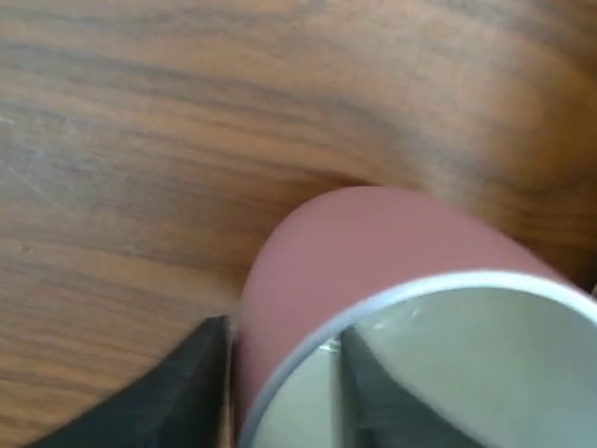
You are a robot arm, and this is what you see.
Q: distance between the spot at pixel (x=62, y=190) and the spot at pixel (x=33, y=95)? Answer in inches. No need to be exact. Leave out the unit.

1

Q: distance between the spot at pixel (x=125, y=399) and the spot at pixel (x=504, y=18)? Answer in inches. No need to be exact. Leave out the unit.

6

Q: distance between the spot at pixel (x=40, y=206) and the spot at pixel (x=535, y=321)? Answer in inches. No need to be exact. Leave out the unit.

6

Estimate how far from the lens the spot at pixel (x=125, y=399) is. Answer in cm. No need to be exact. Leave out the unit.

10

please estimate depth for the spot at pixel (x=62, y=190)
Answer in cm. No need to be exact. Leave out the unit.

20

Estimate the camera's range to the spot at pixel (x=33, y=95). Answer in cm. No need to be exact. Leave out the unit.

19

